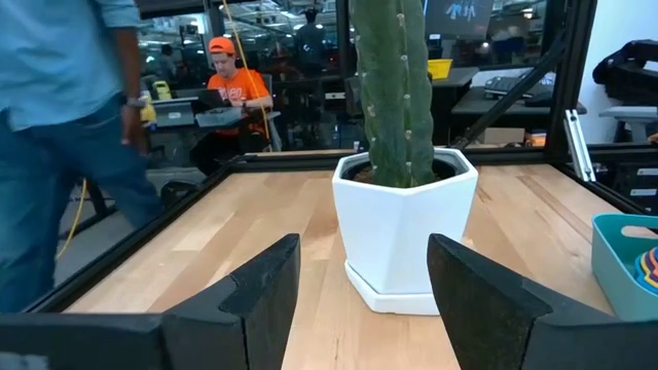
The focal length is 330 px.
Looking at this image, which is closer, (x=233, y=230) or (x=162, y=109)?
(x=233, y=230)

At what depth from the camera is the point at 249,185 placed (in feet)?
2.381

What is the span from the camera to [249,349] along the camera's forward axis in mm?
61

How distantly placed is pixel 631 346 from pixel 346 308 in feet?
1.070

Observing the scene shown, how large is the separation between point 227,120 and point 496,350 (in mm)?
2148

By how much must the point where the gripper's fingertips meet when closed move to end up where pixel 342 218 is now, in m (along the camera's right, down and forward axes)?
(0.001, 0.010, 0.220)

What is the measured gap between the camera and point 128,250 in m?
0.472

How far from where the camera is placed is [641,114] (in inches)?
54.06

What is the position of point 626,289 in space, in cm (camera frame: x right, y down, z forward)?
(24.8, 8.5, 27.7)

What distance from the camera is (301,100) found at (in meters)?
3.238

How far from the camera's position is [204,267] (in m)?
0.435

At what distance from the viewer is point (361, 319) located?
1.092 ft

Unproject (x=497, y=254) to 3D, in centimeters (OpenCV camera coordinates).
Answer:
(20.9, 8.3, 41.9)

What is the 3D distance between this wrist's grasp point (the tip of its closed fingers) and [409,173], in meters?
0.212

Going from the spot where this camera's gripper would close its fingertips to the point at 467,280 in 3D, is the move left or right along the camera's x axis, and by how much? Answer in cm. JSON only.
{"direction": "right", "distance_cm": 2.2}

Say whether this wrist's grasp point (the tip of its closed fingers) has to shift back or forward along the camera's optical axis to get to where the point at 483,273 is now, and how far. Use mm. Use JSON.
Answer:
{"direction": "back", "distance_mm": 34}

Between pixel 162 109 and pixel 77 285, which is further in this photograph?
pixel 162 109

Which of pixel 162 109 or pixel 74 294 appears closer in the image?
pixel 74 294

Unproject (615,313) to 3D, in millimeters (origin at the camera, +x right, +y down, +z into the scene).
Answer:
(270, 119, 314)

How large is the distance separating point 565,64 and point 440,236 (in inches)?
29.12

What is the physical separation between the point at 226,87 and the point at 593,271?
2.617m

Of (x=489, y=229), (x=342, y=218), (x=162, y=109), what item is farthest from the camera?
(x=162, y=109)

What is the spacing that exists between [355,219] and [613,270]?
241 mm

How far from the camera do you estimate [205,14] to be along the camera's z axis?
2.971m

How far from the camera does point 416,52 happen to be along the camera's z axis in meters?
0.286

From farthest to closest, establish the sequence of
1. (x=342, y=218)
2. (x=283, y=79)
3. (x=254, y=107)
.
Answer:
(x=283, y=79), (x=254, y=107), (x=342, y=218)

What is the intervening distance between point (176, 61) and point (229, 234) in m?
3.087
